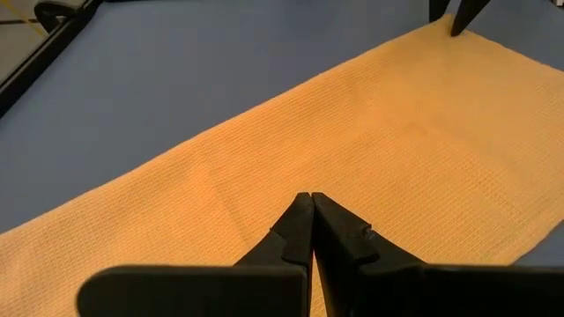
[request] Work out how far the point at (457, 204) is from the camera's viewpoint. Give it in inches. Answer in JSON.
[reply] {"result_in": 8.8}
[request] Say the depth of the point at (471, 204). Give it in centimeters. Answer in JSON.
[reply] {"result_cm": 22.2}
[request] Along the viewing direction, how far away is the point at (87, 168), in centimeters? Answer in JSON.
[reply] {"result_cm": 28.8}
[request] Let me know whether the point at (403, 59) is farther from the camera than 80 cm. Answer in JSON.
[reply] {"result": false}
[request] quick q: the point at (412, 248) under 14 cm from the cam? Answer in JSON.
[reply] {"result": false}
